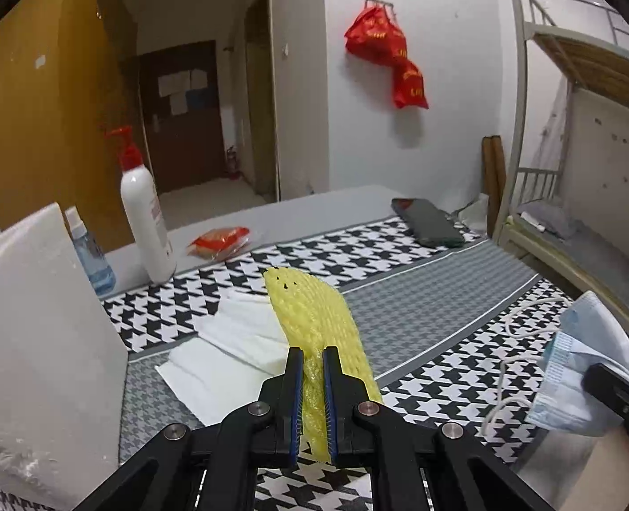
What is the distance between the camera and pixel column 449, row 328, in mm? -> 235
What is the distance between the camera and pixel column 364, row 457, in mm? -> 61
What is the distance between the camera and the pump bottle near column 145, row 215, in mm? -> 269
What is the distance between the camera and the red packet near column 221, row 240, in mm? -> 349
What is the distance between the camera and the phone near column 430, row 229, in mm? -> 388
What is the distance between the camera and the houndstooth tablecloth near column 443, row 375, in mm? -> 190
